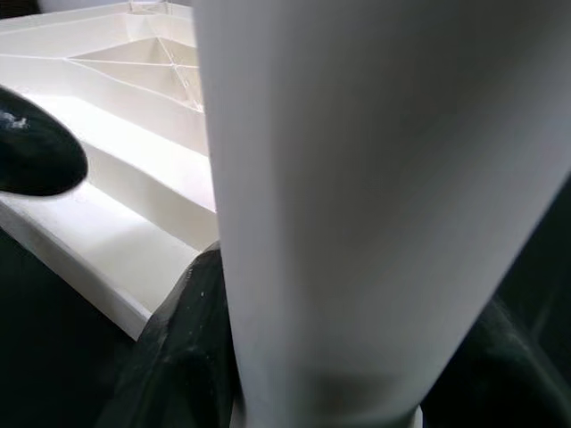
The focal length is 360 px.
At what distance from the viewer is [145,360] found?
55mm

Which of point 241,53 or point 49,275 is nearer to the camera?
point 241,53

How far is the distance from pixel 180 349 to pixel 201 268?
1.7cm

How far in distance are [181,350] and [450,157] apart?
0.155 feet

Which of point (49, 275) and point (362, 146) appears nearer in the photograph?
point (362, 146)

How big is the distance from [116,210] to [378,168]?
178 mm

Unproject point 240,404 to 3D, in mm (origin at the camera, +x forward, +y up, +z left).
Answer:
(65, -35, 8)

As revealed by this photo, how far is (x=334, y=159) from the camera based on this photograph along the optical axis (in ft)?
0.151

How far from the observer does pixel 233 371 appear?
0.061 m

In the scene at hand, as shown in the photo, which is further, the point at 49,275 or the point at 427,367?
the point at 49,275

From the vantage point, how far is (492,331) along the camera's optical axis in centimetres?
5.7

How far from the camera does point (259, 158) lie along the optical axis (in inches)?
1.98

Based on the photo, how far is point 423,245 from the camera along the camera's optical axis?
0.169 ft

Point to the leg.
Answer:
[375,197]

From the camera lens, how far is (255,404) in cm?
6.3

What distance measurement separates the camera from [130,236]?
179 mm

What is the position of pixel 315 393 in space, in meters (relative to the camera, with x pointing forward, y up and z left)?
(0.057, -0.029, -0.005)

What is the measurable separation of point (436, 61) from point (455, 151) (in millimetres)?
11
